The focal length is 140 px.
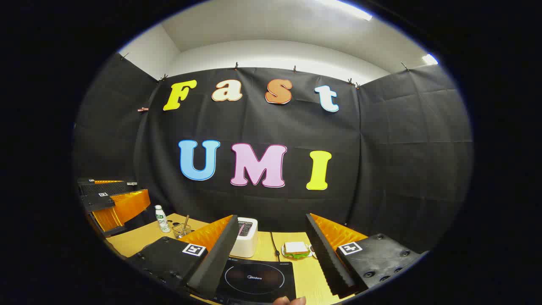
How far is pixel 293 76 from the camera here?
1.006 m

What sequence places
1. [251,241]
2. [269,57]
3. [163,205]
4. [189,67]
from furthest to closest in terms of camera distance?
1. [269,57]
2. [189,67]
3. [163,205]
4. [251,241]

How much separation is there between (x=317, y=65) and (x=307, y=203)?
1.486 m

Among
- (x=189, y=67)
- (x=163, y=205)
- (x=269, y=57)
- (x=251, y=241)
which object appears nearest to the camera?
(x=251, y=241)

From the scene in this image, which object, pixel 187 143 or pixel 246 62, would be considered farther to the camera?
pixel 246 62

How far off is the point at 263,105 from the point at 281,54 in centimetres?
85.0

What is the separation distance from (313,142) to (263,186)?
0.488 m

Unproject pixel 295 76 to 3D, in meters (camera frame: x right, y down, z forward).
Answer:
(0.218, -0.799, 1.007)

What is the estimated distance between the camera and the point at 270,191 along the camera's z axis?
892mm

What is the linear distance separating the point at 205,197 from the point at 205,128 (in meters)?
0.566

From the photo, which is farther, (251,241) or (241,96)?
(241,96)

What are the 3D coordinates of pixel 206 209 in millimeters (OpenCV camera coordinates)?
(-476, 446, 858)

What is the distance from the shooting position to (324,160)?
0.921 m

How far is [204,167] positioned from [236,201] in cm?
34.4

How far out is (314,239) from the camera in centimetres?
9.7

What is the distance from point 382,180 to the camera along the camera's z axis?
0.707 m

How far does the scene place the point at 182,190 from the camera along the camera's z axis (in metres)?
0.822

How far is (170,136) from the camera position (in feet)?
2.656

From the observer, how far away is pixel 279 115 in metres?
0.947

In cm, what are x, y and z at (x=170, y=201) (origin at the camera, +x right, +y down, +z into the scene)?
(-76.1, 39.0, 77.5)

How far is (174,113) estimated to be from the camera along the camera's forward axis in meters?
0.821

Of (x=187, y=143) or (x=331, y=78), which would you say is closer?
(x=187, y=143)

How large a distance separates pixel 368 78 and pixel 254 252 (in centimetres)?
213.4
